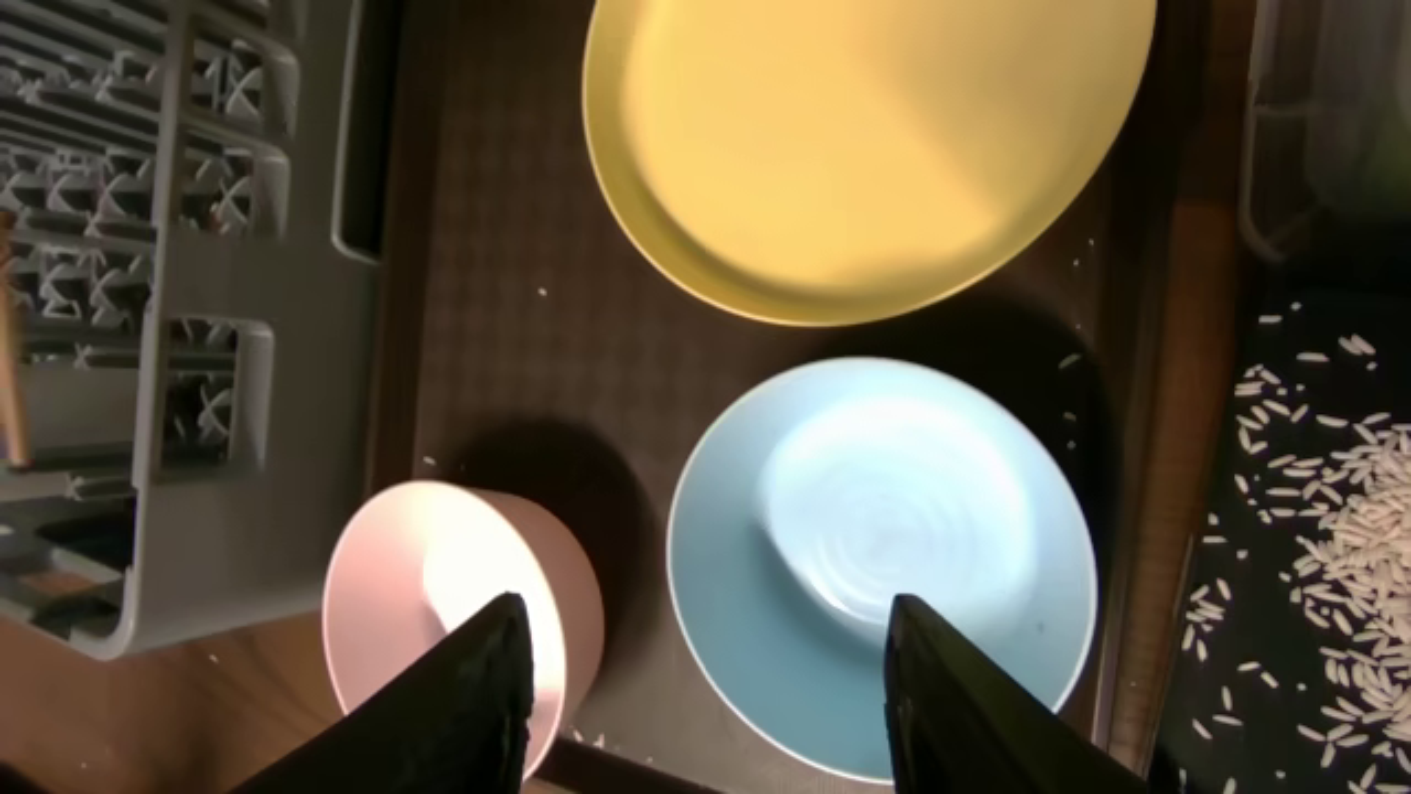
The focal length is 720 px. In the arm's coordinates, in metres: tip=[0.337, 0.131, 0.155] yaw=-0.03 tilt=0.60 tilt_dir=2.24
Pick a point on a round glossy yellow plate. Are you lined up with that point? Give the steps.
Round glossy yellow plate: pixel (845, 144)
Spot straight below the gripper: (891, 508)
Offset right in the image ≈ -0.016 m
Offset up in the image ≈ 0.125 m
Image right, in the arm's axes = (cos(yaw), sin(yaw)) = (cos(-0.03), sin(-0.03)) = (1.000, -0.030)
Image up, in the arm's axes = (-sin(yaw), cos(yaw)) = (0.030, 1.000)
Move = offset right × image right + offset up × image up = -0.016 × (1.000, -0.030) + 0.125 × (0.030, 1.000) = (-0.012, 0.125) m
Target = tip + move = (0.337, 0.131) + (-0.012, 0.125) = (0.325, 0.256) m
Length of the move = √((-0.012)² + 0.125²) = 0.126 m
Lined up (within 0.02 m)? 0.126 ≥ 0.02, so no
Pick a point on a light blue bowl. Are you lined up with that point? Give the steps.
Light blue bowl: pixel (869, 488)
Spot straight below the gripper: (891, 508)
Offset right in the image ≈ -0.007 m
Offset up in the image ≈ 0.006 m
Image right, in the arm's axes = (cos(yaw), sin(yaw)) = (cos(-0.03), sin(-0.03)) = (1.000, -0.030)
Image up, in the arm's axes = (-sin(yaw), cos(yaw)) = (0.030, 1.000)
Move = offset right × image right + offset up × image up = -0.007 × (1.000, -0.030) + 0.006 × (0.030, 1.000) = (-0.007, 0.006) m
Target = tip + move = (0.337, 0.131) + (-0.007, 0.006) = (0.330, 0.137) m
Length of the move = √((-0.007)² + 0.006²) = 0.009 m
Lined up (within 0.02 m)? 0.009 < 0.02, so yes
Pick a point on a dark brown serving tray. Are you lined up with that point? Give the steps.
Dark brown serving tray: pixel (561, 367)
Spot straight below the gripper: (891, 508)
Offset right in the image ≈ -0.134 m
Offset up in the image ≈ 0.049 m
Image right, in the arm's axes = (cos(yaw), sin(yaw)) = (cos(-0.03), sin(-0.03)) = (1.000, -0.030)
Image up, in the arm's axes = (-sin(yaw), cos(yaw)) = (0.030, 1.000)
Move = offset right × image right + offset up × image up = -0.134 × (1.000, -0.030) + 0.049 × (0.030, 1.000) = (-0.133, 0.053) m
Target = tip + move = (0.337, 0.131) + (-0.133, 0.053) = (0.204, 0.184) m
Length of the move = √((-0.133)² + 0.053²) = 0.143 m
Lined up (within 0.02 m)? 0.143 ≥ 0.02, so no
